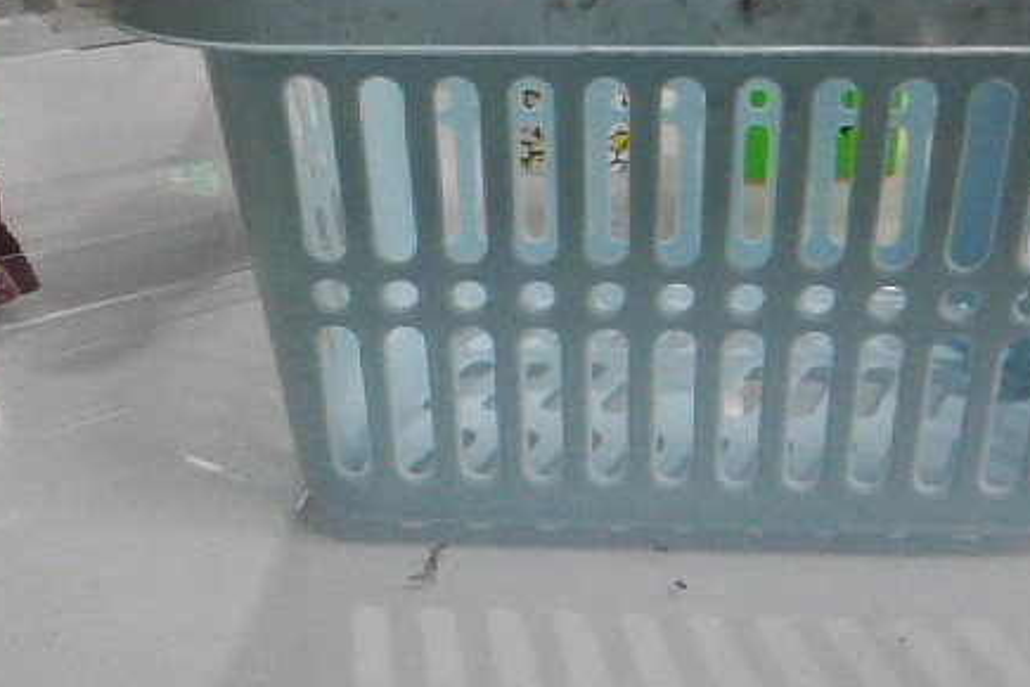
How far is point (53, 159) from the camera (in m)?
0.680
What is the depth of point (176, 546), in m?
0.363
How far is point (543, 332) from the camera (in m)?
0.324
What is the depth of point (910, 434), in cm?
33.5
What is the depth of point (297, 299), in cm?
32.5
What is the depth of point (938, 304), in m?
0.315
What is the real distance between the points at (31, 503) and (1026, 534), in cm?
32.1
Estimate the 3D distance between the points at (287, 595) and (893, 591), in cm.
17.9
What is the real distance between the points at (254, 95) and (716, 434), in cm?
15.8
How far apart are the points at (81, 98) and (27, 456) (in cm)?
45.9
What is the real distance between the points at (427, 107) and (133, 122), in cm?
52.5
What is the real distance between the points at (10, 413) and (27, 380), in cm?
2.4
